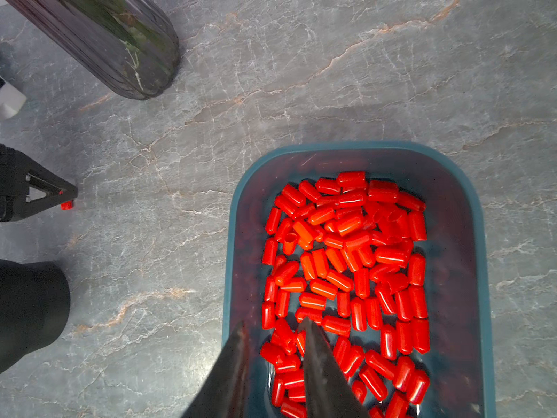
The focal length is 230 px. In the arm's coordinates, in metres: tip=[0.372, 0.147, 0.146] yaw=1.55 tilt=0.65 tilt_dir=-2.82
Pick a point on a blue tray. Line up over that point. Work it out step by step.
Blue tray: at (458, 364)
Going straight down, the gripper lands at: (307, 284)
Error right in the picture: about 0.102 m
Error up in the picture: about -0.038 m
Picture right, in the arm's axes = (cos(yaw), sin(yaw)) = (cos(1.55), sin(1.55)) = (0.021, 1.000)
Picture up, in the arm's axes = (-sin(yaw), cos(yaw)) = (-1.000, 0.021)
Move = error right * picture right + error up * picture up = 0.102 * (0.021, 1.000) + (-0.038) * (-1.000, 0.021) = (0.040, 0.101) m
New position = tip + move = (0.372, 0.147) + (0.040, 0.101) = (0.412, 0.248) m
Distance to move = sqrt(0.040^2 + 0.101^2) = 0.109 m
Already lined up (within 0.02 m)? 0.109 >= 0.02, so no
